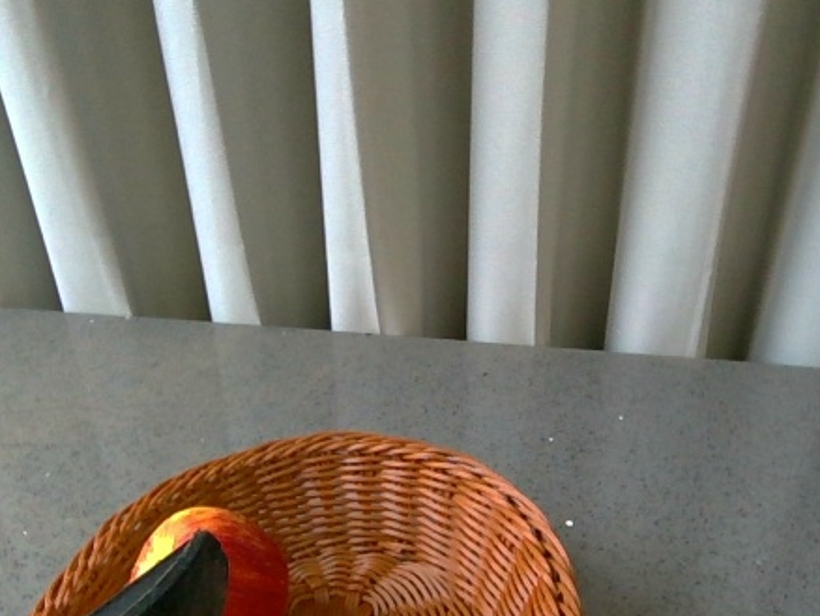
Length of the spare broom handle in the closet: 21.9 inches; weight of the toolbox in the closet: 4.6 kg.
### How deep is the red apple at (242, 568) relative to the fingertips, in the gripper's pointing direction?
16.9 cm

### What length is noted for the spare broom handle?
21.9 inches

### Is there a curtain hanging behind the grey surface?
Yes, a pale curtain hangs in folds behind it.

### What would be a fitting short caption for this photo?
Fruit in a wicker basket

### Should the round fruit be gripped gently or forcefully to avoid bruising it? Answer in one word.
Gently

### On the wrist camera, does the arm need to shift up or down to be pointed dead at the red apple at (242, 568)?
down

